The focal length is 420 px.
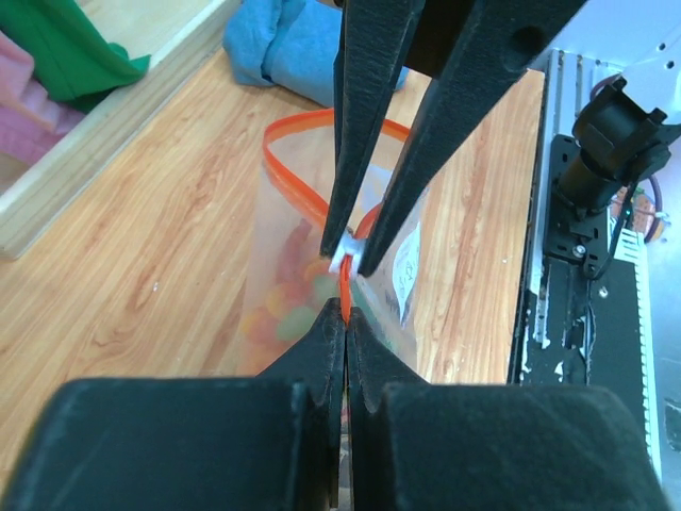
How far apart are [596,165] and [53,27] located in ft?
1.778

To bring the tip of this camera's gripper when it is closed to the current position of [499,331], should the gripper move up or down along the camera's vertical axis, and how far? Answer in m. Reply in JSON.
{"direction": "down", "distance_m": 0.054}

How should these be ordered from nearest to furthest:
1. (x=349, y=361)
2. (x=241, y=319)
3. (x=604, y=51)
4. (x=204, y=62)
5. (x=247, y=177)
(x=349, y=361) < (x=241, y=319) < (x=247, y=177) < (x=204, y=62) < (x=604, y=51)

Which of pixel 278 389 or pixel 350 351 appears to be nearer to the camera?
pixel 278 389

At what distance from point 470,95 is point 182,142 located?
47.8 centimetres

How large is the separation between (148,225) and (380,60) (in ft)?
1.341

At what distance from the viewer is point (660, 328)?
0.429m

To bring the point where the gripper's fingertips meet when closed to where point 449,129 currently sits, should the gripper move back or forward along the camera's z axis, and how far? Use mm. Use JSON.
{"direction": "back", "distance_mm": 43}

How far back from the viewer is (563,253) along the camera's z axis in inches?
18.07

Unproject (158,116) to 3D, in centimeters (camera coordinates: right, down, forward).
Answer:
(-24.0, -18.1, 52.4)

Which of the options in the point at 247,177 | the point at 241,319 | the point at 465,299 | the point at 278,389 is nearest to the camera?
the point at 278,389

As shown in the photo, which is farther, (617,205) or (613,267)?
(617,205)

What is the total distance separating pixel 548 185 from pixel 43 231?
57.4 cm

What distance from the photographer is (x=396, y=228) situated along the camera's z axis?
125 millimetres

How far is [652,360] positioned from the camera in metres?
0.410

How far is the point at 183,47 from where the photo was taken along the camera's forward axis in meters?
0.529

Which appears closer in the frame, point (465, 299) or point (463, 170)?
point (465, 299)

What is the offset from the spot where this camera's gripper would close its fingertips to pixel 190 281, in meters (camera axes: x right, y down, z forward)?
(-0.155, 0.004, 0.266)

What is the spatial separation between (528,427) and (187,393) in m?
0.027

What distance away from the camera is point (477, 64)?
0.096 metres

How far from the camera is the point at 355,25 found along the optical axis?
0.315 feet

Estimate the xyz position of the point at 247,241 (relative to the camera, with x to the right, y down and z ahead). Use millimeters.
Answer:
(-106, -19, 444)

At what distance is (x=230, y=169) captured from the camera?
49.1 cm

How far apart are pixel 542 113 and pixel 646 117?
239mm

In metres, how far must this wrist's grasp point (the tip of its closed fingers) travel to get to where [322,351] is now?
0.053

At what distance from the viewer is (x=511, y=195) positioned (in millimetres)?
507

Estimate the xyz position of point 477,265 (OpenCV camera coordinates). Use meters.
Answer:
(0.141, 0.007, 0.451)
